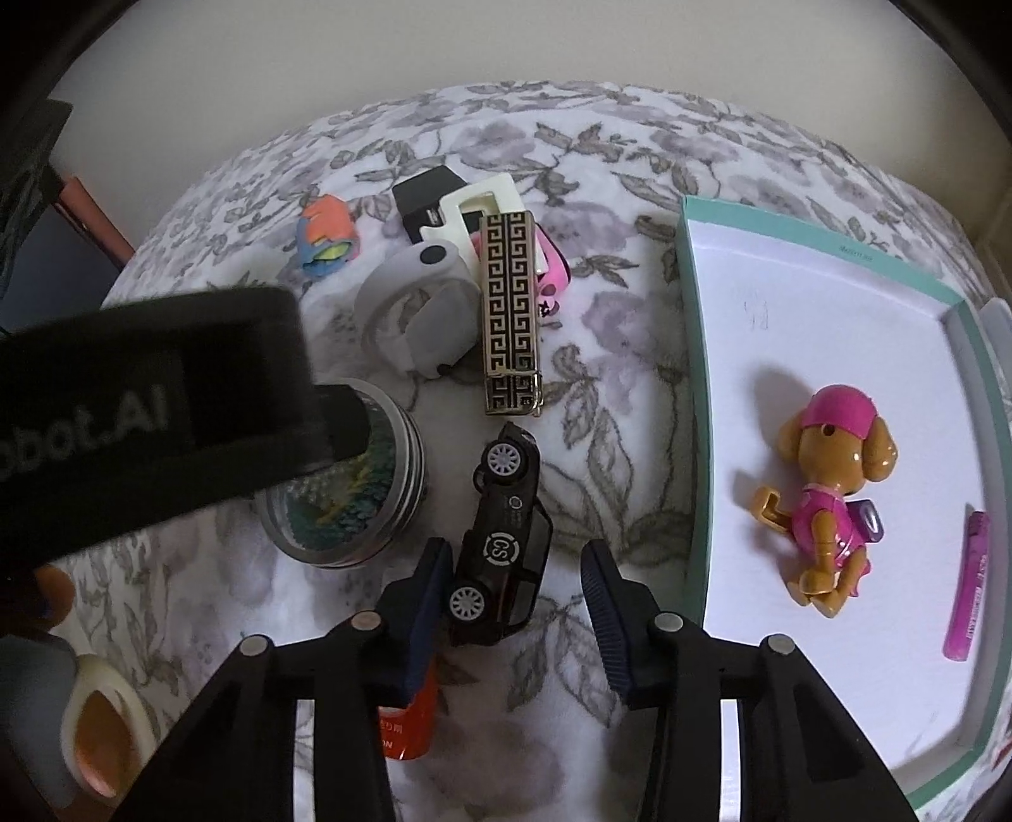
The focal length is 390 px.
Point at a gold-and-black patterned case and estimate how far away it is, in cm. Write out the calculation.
Location: (511, 363)
Edge pixels: (483, 314), (537, 312)
Size in pixels = √((537 - 483)² + (314 - 312)²) = 54 px
Actual size ≈ 2.0 cm
Depth = focal length × actual size / size in pixels = 390 × 2.0 / 54 = 14.4 cm
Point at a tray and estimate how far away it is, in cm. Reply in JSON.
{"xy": [782, 295], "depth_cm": 15.2}
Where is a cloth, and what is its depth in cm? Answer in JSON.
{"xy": [536, 737], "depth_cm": 11.1}
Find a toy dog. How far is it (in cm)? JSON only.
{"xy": [841, 443], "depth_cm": 9.5}
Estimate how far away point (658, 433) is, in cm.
14.3
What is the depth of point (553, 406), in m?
0.15
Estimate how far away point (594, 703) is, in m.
0.11
